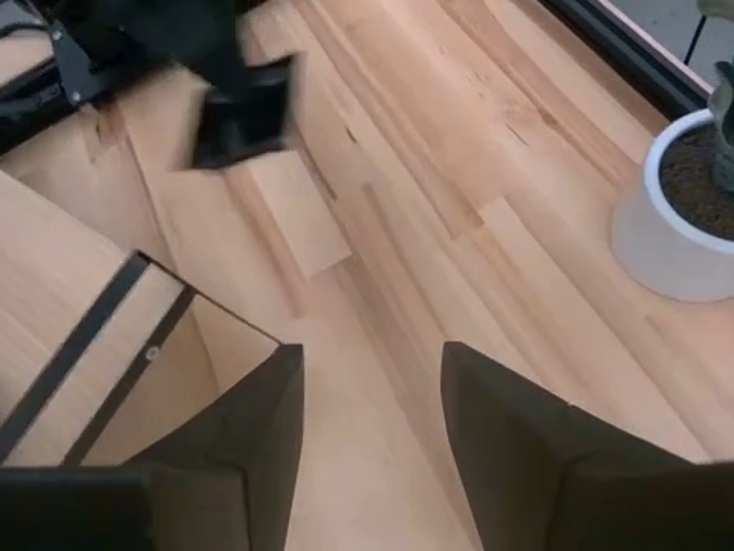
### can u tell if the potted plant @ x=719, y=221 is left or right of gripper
Easy: right.

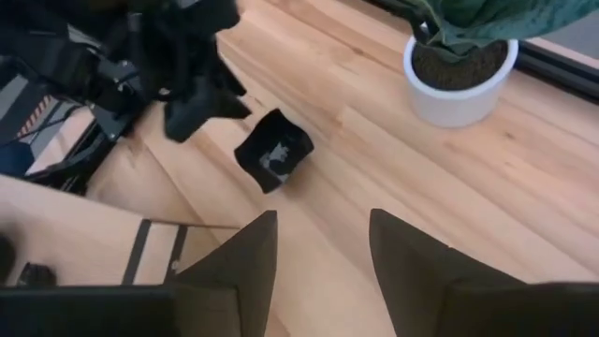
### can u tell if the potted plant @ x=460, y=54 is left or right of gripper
Easy: right.

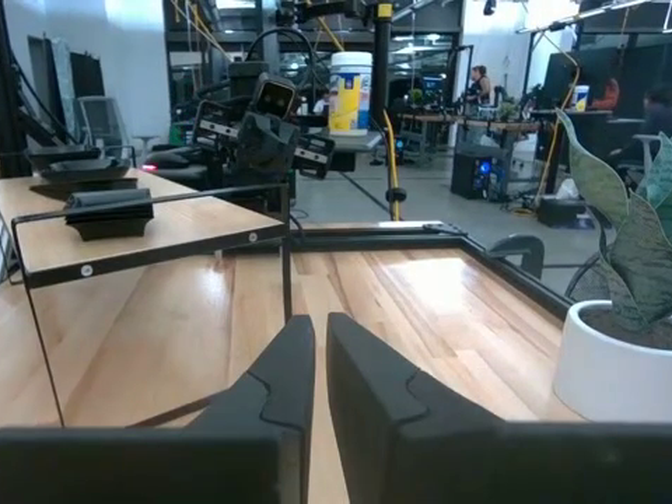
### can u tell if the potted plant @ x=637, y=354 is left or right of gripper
Easy: right.

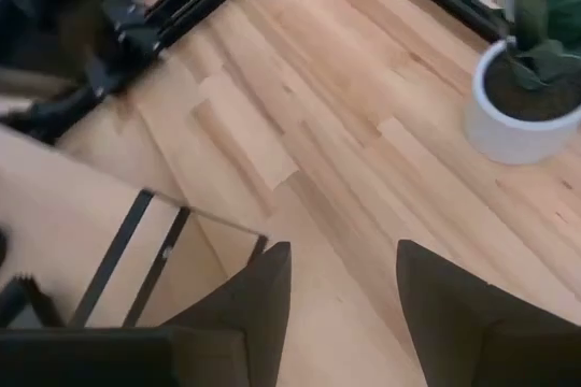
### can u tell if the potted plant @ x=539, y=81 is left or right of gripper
Easy: right.

